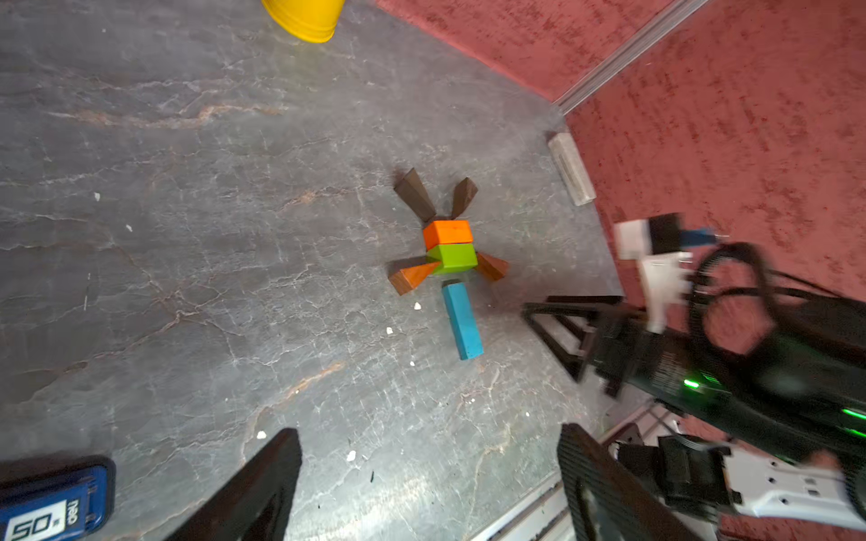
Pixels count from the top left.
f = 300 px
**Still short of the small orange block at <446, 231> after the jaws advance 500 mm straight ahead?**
no

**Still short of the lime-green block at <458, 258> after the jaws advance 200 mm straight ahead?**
yes

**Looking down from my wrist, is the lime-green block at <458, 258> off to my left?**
no

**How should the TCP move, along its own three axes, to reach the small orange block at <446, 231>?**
Go 22 mm right, 51 mm down and 311 mm forward.

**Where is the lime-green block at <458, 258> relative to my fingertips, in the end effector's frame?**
In the end effector's own frame, reaching the lime-green block at <458, 258> takes a move of 37 mm right, 79 mm down and 295 mm forward.

